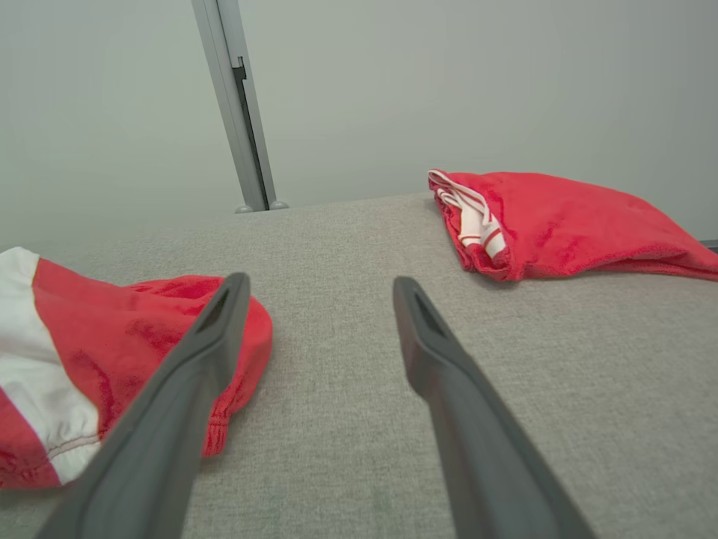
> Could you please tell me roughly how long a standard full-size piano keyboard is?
A standard 88-key piano keyboard is a little over 1.2 metres long.
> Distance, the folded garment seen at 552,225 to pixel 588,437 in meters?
0.169
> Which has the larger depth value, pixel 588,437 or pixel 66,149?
pixel 66,149
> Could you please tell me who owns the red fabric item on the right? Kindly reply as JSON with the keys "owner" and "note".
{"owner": null, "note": "I'm sorry, the photo can't show who owns it."}
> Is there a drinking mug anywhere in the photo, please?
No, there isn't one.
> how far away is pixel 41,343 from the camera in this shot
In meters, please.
0.152
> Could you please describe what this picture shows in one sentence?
Two dark gripper fingers reach over a grey fabric-covered surface with red and white cloth items on the left and right, in front of a pale wall with a metal post.
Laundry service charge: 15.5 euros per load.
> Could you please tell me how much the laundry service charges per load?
The laundry service charges 15.5 euros per load.
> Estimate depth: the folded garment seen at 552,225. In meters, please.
0.301
